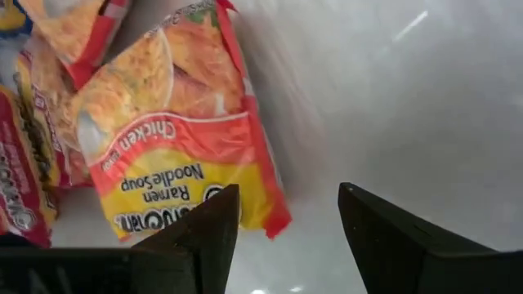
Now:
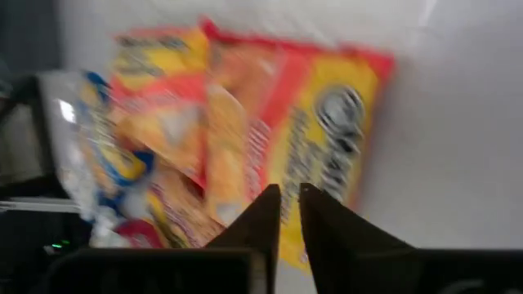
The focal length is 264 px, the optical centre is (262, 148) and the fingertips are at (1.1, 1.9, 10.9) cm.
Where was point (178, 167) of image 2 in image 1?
[52, 45]
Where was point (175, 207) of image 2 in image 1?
[43, 91]
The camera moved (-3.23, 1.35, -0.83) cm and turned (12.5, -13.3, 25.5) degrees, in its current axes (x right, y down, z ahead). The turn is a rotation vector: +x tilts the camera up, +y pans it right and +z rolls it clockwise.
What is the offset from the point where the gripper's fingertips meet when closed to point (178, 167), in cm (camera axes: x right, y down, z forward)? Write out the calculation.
In image 1: (52, 45)
Lens distortion: small
Corrected for the turn = (52, 45) rotated by (-12.5, 13.3, -25.5) degrees = (132, 186)
Shift in x = 132 - 178 = -46 px
Pixels from centre = 132 - 262 = -130 px
Depth = (focal length * move right - pixels from centre * move ahead) / shift = (264 * (-3.23) - (-130) * (-0.83)) / (-46) = (-852.72 - 107.9) / (-46) = -960.62 / (-46) = 20.9 cm
Right of the camera = (x - centre x) * depth / focal length = (178 - 262) * 20.9 / 264 = -6.6 cm
Down from the camera = (y - centre y) * depth / focal length = (167 - 148) * 20.9 / 264 = 1.5 cm
From the fingertips = (right, down, depth) - fingertips = (-6.6, 1.5, 20.9) - (1.1, 1.9, 10.9) = (-7.7, -0.4, 10.0) cm
Between the fingers? no
